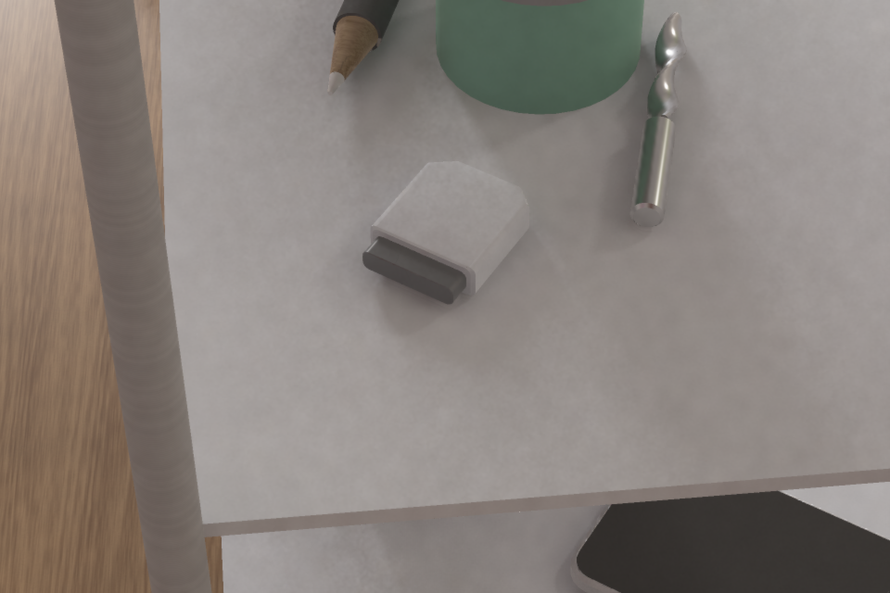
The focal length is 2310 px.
In camera coordinates, the surface at [185, 373] has a depth of fifty-nine centimetres.
By my estimate, the plug at [448, 231] is sixty-one centimetres from the camera.
The surface at [88, 260] lies at roughly ninety-six centimetres from the camera.
Seen from the camera, the surface at [157, 130] lies at a depth of one hundred one centimetres.
The surface at [736, 526] sits eighty-five centimetres from the camera.
In camera coordinates, the surface at [627, 495] has a depth of fifty-seven centimetres.
The actual distance between the surface at [758, 485] and the surface at [88, 260] is close to forty-six centimetres.
